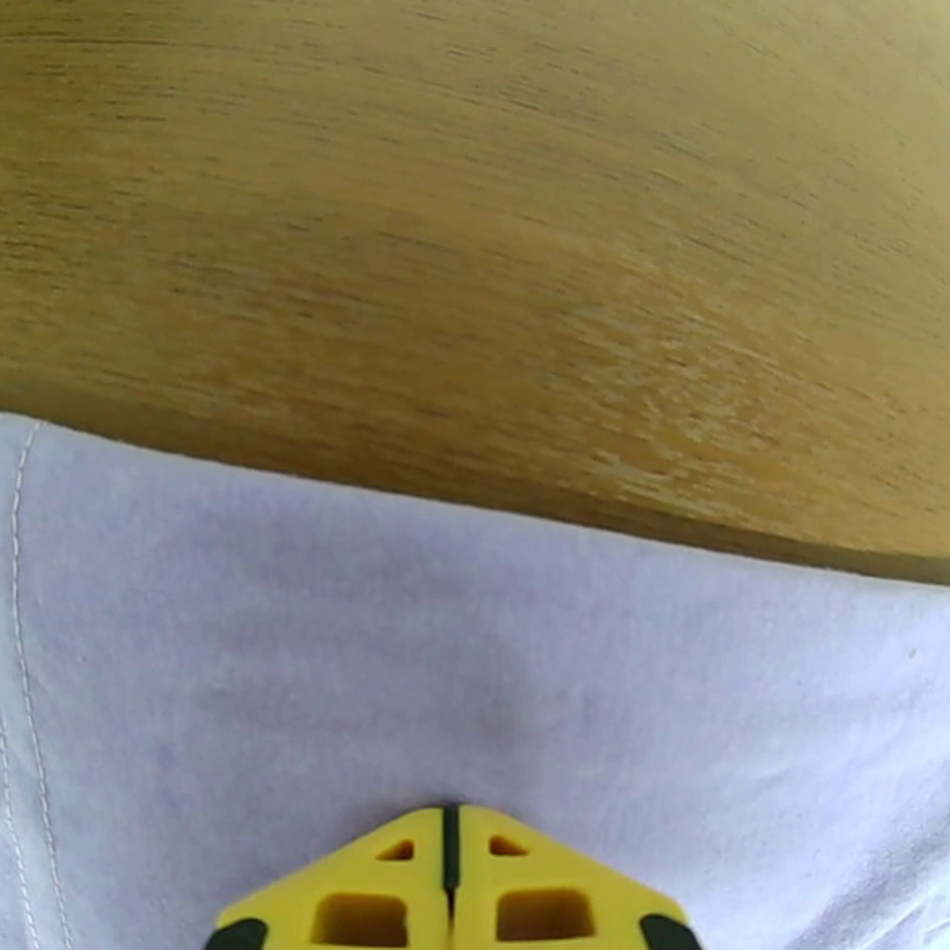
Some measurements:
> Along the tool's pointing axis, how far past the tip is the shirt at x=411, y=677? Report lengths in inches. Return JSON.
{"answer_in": 0.4}
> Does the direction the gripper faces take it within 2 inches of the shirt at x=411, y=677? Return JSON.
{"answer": true}
